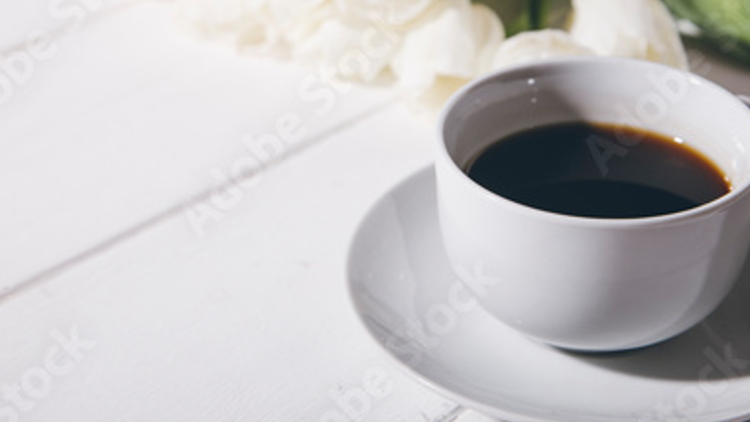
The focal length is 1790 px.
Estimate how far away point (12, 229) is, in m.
0.617
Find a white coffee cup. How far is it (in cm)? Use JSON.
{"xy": [597, 251], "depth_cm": 48.5}
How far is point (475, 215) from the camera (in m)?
0.502
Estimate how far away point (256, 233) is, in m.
0.605
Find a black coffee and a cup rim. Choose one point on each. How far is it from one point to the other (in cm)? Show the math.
Black coffee: pixel (599, 172), depth ≈ 53.3 cm
Cup rim: pixel (597, 219), depth ≈ 48.4 cm
Difference in the image plane ≈ 1.4 cm
Depth difference = 53.3 - 48.4 = 4.9 cm
Straight-line distance = √(difference in the image plane² + depth difference²) = √(1.4² + 4.9²) = 5.1 cm
